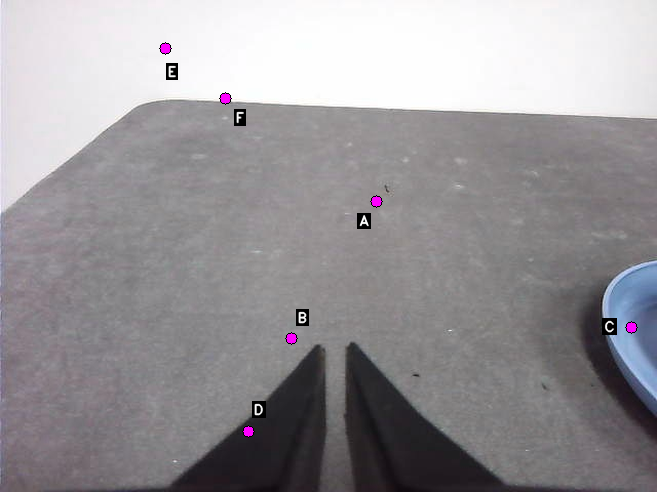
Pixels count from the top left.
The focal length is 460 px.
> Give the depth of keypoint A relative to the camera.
45.9 centimeters
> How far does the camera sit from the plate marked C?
30.9 centimeters
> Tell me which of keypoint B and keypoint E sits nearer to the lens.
keypoint B
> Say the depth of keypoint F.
71.2 centimeters
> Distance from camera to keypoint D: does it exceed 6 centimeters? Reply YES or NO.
YES
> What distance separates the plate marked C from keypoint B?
22.4 centimeters
